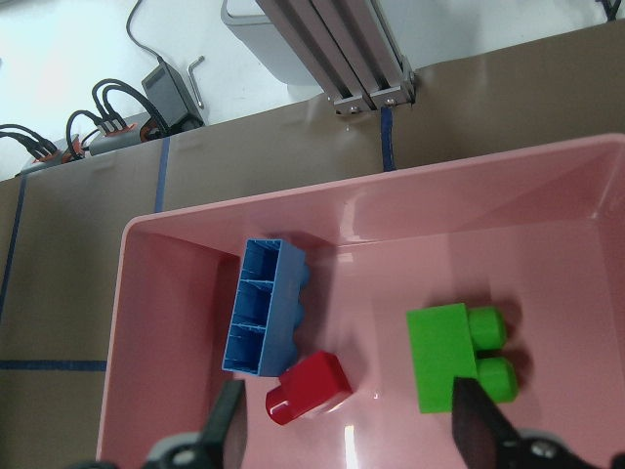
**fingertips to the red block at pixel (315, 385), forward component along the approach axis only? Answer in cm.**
Approx. 15.7 cm.

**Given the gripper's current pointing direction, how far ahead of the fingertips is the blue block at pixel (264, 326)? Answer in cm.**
That'd be 18.0 cm.

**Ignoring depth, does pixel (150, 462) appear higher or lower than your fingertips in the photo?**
Pixel (150, 462) is lower in the photo.

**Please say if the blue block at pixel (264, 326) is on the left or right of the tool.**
Hmm, left.

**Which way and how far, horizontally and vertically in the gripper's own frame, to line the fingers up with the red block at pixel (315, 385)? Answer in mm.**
It's 11 mm left and 67 mm down in the gripper's frame.

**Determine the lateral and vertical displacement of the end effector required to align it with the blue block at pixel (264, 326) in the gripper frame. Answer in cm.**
Move 5.0 cm left and 3.2 cm down.

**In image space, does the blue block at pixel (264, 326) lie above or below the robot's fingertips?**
In the picture, the blue block at pixel (264, 326) is above the robot's fingertips.

